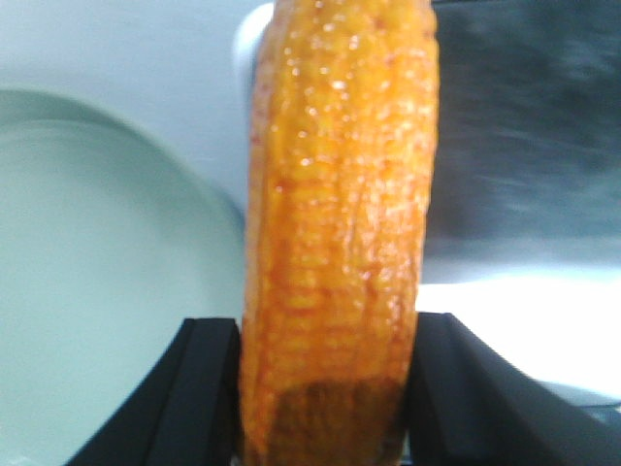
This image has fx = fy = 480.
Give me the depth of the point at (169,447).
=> 7.1 cm
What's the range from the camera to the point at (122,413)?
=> 7.7 cm
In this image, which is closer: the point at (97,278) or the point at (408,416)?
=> The point at (408,416)
